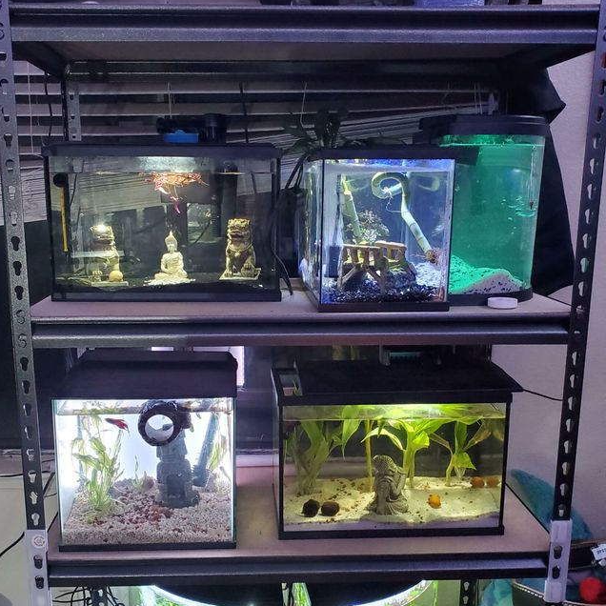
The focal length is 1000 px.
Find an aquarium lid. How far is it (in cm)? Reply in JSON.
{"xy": [401, 381], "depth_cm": 174.1}
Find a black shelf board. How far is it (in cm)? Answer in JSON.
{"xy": [291, 324], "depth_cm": 163.2}
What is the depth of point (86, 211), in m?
1.66
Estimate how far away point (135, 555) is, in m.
1.71
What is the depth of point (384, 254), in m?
1.63
